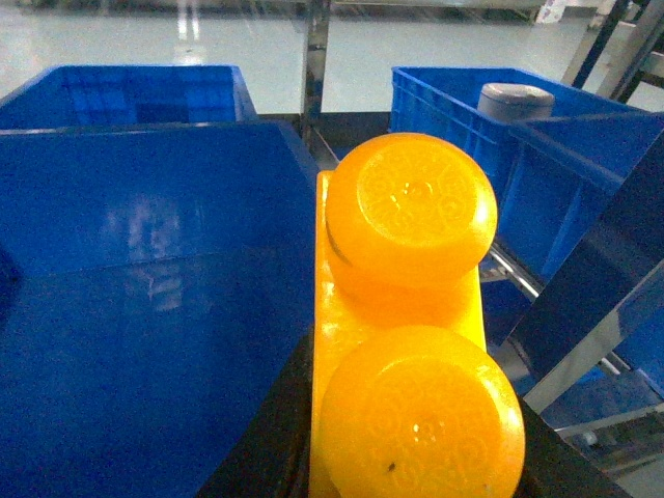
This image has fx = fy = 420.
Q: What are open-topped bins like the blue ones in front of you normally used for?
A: They are normally used for holding, sorting or carrying items.
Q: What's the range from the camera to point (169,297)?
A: The camera sees point (169,297) at a depth of 0.476 m.
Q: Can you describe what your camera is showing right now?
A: A bright yellow-orange piece with two rounded ends is close to the camera, with blue bins, metal bars and a pale background behind it.
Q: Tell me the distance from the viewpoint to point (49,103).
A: Looking through the camera, point (49,103) is about 0.681 m away.
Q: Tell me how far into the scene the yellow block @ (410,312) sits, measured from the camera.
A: The estimated depth of the yellow block @ (410,312) from the camera is 0.072 m.
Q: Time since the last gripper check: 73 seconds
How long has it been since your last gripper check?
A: 73 seconds
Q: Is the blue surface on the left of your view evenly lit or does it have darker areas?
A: It is unevenly lit, with darker areas toward the bottom.
